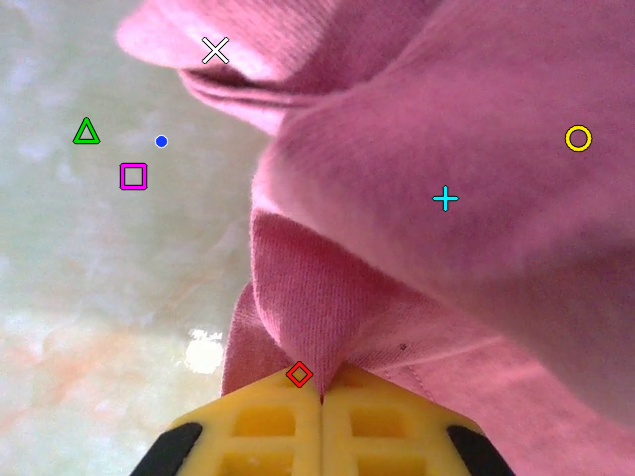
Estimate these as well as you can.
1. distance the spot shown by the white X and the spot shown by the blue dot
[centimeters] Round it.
The straight-line distance between the spot shown by the white X and the spot shown by the blue dot is 3 cm.
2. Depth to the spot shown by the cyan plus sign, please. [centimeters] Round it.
The spot shown by the cyan plus sign appears at a camera distance of 8 cm.
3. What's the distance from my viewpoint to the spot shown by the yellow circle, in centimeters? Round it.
Along the camera's viewing axis, the spot shown by the yellow circle is 8 cm out.
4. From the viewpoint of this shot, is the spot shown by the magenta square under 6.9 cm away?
nope
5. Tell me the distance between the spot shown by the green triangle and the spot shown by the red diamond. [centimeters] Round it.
The distance separating the spot shown by the green triangle and the spot shown by the red diamond is roughly 7 cm.
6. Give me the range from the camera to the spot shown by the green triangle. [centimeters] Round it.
From the viewpoint of this photo, the spot shown by the green triangle is 9 cm away.
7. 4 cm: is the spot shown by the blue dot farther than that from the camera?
yep
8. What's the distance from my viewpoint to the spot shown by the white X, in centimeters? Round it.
The spot shown by the white X sits 8 cm from the camera.
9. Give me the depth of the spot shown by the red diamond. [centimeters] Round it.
The depth of the spot shown by the red diamond is 8 cm.
